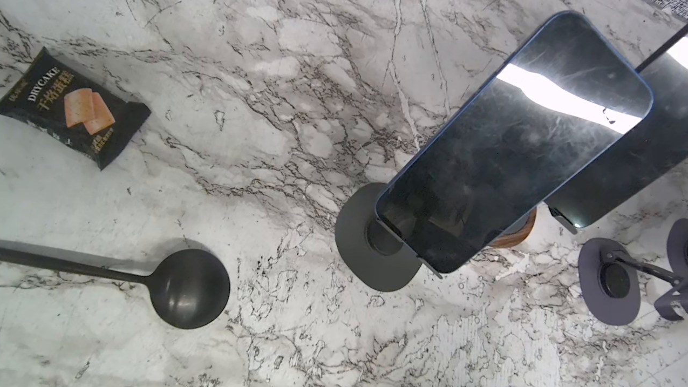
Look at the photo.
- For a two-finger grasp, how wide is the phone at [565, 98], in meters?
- 0.068 m
